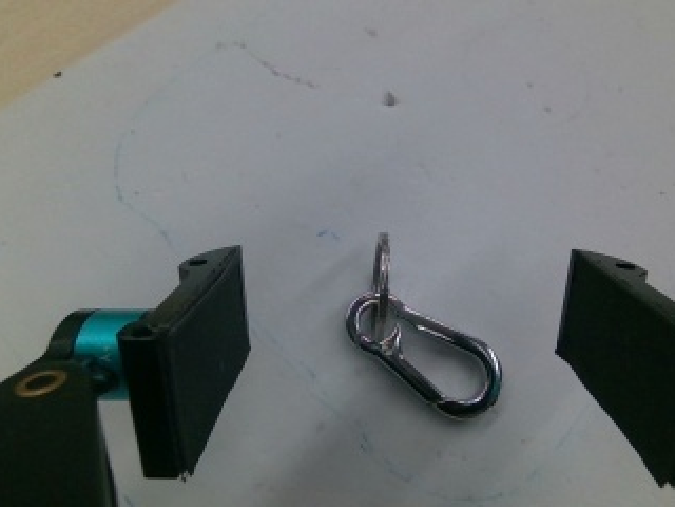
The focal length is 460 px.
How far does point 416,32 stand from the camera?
0.182 meters

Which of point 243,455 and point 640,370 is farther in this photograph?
point 243,455

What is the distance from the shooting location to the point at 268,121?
0.167m

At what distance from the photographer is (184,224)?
153 millimetres

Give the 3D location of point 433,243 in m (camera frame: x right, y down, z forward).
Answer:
(0.032, -0.003, 0.150)

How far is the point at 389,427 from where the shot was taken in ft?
0.427

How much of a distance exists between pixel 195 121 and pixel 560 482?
0.165 m

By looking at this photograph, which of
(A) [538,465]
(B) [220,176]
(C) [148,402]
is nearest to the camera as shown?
(C) [148,402]

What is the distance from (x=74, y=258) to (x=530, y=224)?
0.149m

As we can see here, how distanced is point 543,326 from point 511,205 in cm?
4.2

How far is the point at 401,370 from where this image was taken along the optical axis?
0.132 m

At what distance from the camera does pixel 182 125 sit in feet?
0.548

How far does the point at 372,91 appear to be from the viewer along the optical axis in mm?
172

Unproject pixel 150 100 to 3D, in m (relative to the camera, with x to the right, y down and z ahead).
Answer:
(-0.068, -0.056, 0.171)

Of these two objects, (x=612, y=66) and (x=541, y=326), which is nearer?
(x=541, y=326)

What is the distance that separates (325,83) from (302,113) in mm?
16

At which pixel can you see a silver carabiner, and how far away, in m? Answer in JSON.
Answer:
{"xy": [425, 355], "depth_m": 0.136}

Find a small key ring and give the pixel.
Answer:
[382, 277]

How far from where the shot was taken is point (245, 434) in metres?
0.130
